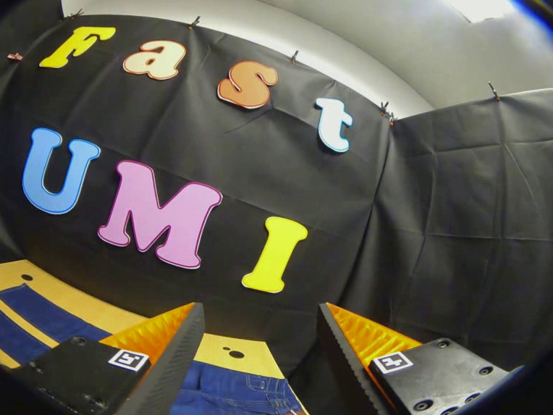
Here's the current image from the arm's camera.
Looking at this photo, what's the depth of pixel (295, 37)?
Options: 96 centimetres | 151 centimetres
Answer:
96 centimetres
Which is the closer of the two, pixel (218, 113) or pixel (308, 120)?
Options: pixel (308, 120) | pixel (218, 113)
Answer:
pixel (218, 113)
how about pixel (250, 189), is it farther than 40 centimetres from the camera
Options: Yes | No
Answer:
Yes
